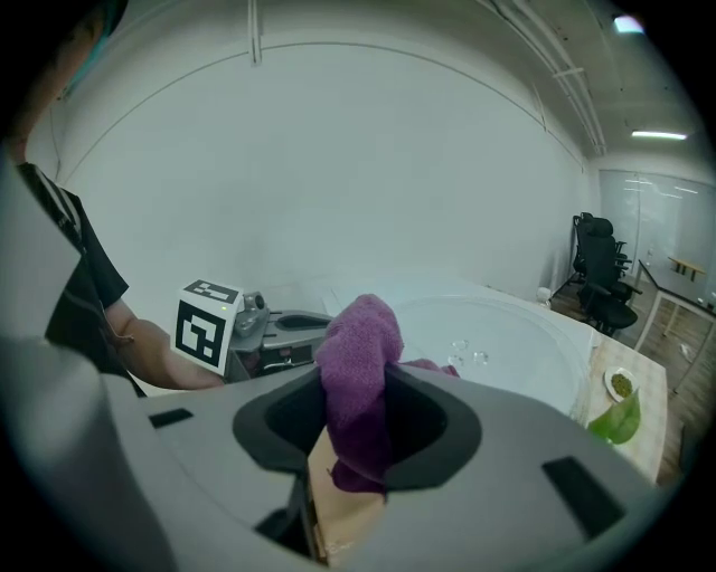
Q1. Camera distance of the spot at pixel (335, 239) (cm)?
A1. About 65.9 centimetres from the camera.

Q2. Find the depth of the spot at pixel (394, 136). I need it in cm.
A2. About 59.0 centimetres.

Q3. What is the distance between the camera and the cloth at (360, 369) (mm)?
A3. 73 millimetres.

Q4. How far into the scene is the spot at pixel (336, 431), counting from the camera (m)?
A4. About 0.076 metres.

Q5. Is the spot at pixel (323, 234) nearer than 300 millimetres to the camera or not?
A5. No.

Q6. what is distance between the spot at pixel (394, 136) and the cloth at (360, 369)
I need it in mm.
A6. Just about 865 millimetres.

